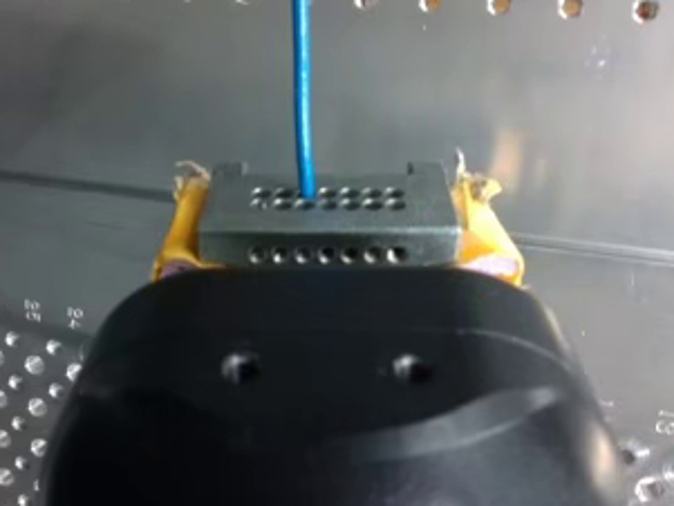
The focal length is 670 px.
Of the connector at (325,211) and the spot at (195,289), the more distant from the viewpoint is the connector at (325,211).
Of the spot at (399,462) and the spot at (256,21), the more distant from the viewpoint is the spot at (256,21).
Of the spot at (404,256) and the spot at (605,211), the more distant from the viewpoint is the spot at (605,211).
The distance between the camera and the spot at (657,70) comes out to 0.197 m.
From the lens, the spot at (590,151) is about 0.207 m away.
